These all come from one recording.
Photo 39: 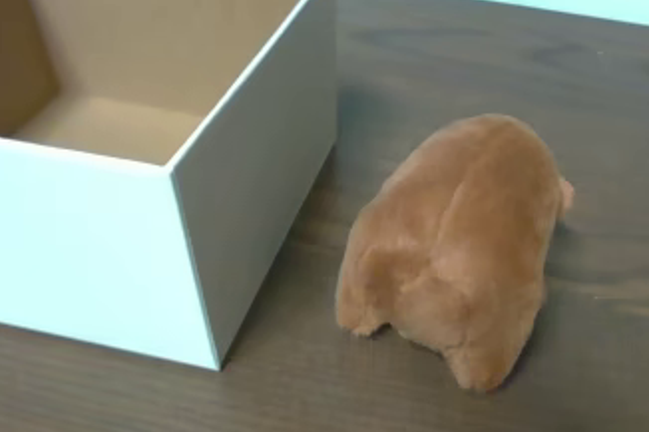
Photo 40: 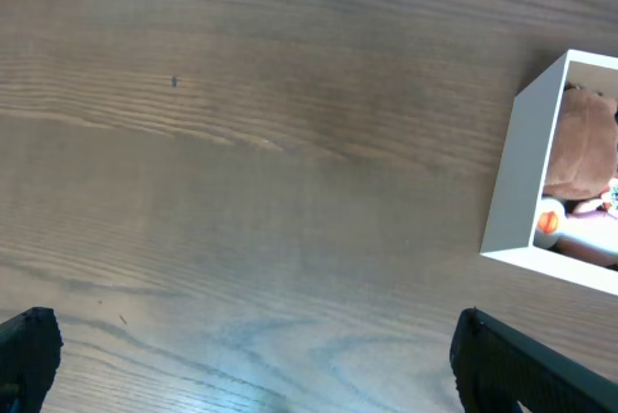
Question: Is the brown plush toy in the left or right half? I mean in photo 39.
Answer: right

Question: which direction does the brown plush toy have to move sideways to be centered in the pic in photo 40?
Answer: left

